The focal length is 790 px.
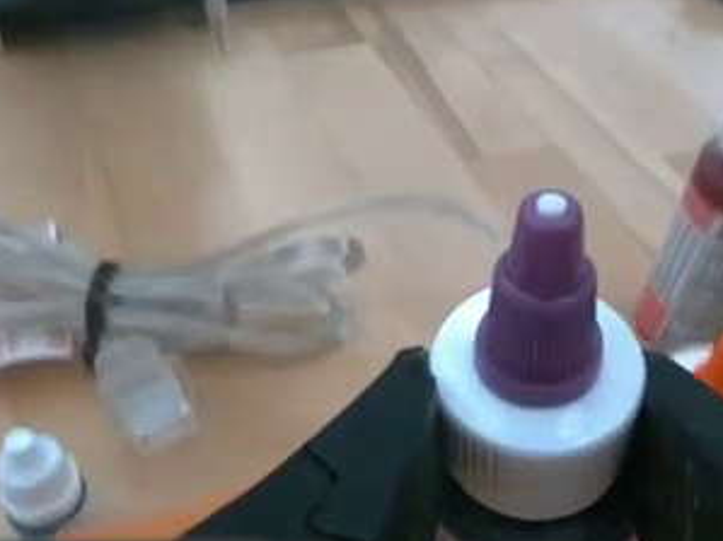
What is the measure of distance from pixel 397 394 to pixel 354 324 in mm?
187

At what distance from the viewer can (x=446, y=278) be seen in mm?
296

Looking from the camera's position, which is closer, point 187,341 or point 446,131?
point 187,341

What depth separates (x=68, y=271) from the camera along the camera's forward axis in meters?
0.253

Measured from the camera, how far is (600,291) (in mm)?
294

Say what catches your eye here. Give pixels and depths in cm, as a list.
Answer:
- purple-capped bottle (533, 382): 8.5 cm

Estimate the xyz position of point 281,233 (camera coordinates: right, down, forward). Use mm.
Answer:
(-28, -14, 294)

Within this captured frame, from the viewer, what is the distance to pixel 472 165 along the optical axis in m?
0.345

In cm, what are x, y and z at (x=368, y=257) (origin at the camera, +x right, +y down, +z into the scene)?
(0.4, -0.5, 30.3)

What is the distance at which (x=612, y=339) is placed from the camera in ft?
0.303

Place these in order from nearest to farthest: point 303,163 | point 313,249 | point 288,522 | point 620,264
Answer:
point 288,522 → point 313,249 → point 620,264 → point 303,163

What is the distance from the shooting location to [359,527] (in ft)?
0.208

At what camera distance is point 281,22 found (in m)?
0.423

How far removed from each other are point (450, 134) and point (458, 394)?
283 mm

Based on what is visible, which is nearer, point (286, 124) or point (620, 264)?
point (620, 264)

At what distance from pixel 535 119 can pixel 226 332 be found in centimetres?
19.4

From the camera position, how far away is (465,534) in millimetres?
97

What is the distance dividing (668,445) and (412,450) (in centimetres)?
2.8
